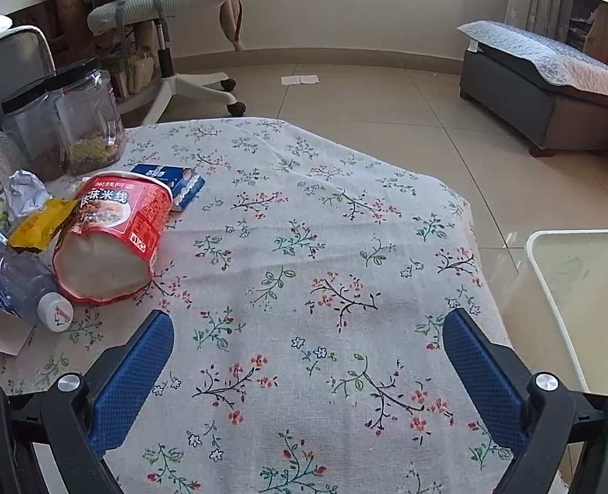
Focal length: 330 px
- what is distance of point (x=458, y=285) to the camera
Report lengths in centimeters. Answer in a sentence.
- It's 24.6 centimeters away.
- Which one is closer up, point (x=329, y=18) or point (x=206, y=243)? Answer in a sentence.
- Point (x=206, y=243) is in front.
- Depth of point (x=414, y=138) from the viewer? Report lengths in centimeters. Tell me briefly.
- Depth: 97.1 centimeters.
